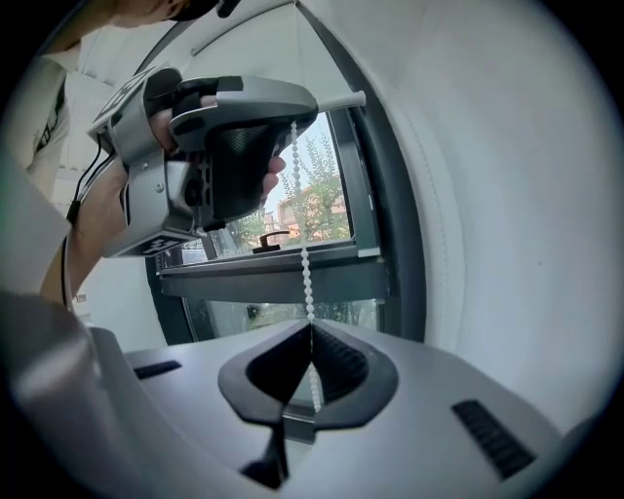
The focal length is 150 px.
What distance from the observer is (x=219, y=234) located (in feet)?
1.993

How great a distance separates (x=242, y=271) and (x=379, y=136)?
1.088 feet

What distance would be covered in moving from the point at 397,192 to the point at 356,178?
0.071 meters

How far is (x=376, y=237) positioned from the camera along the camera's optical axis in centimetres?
20.8

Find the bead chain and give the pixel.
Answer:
(303,262)

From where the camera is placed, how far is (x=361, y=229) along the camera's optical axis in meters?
0.212

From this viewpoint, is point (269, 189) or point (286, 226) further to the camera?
point (286, 226)

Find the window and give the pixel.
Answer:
(293,210)

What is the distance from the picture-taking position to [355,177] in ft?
0.694

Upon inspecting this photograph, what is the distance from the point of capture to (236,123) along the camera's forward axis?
8.2cm

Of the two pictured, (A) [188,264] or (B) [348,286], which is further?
(A) [188,264]

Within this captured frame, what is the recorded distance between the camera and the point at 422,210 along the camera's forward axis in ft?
0.481

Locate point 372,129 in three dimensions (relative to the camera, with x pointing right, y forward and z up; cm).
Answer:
(8.7, 16.9, 17.0)

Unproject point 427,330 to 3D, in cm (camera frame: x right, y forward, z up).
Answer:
(15.3, 15.0, -11.1)

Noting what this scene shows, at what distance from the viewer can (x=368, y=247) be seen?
0.689ft

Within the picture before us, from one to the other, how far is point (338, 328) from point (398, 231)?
0.140 metres

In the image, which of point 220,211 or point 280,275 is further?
point 280,275

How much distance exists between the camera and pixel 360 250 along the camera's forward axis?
0.699 feet

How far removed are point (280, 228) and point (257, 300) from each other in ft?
0.959
